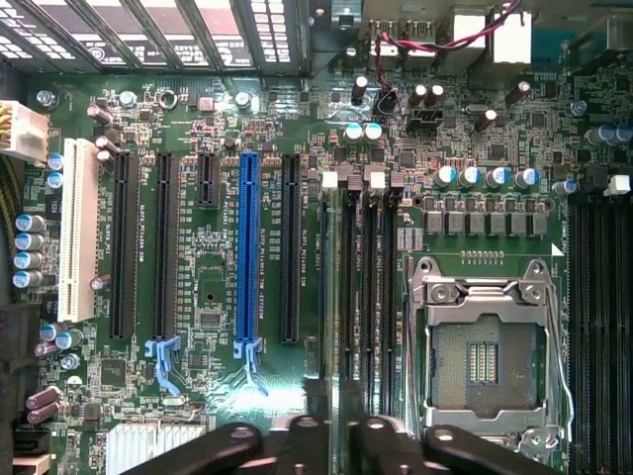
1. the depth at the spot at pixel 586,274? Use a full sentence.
Measured from the camera, the spot at pixel 586,274 is 19.2 cm away.
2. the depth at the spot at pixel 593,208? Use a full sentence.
Measured from the camera, the spot at pixel 593,208 is 19.0 cm away.
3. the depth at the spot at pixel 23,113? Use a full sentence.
Measured from the camera, the spot at pixel 23,113 is 17.7 cm away.
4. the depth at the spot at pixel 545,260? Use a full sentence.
Measured from the camera, the spot at pixel 545,260 is 19.4 cm away.
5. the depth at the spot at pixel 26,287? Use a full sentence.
Measured from the camera, the spot at pixel 26,287 is 19.1 cm away.
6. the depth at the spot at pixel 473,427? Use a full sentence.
Measured from the camera, the spot at pixel 473,427 is 18.6 cm away.
